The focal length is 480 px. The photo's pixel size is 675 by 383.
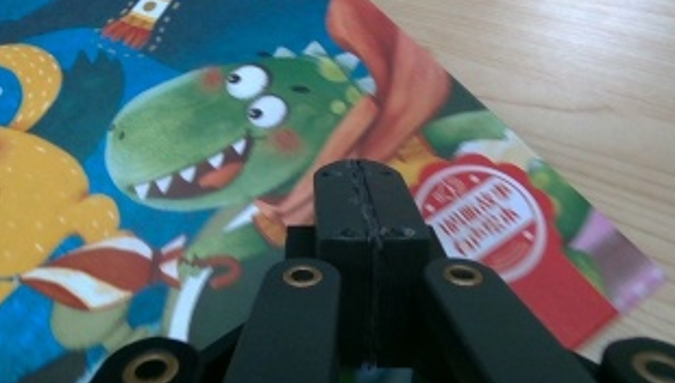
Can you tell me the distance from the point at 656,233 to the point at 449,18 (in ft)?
0.349

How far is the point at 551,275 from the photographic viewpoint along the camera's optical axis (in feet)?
0.430

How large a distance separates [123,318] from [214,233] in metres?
0.035

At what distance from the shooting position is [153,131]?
13.8 centimetres

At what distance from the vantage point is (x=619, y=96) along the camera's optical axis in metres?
0.170

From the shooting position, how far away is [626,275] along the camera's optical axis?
0.134m

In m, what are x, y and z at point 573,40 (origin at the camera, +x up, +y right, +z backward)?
(0.058, 0.091, -0.183)

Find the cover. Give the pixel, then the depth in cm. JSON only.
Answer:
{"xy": [72, 129], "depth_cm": 13.7}

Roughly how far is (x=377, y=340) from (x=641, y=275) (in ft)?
0.316

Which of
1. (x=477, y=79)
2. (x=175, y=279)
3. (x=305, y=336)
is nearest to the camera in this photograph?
(x=305, y=336)

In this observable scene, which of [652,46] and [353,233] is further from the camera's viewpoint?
[652,46]

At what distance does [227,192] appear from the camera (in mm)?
129

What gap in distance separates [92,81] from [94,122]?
17 millimetres

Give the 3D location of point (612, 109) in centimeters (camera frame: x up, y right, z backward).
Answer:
(2.9, 9.6, -16.8)

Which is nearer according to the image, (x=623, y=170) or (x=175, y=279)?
(x=175, y=279)

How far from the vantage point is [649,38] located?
0.183 meters

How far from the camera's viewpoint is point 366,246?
7.5cm

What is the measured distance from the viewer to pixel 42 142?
134 mm
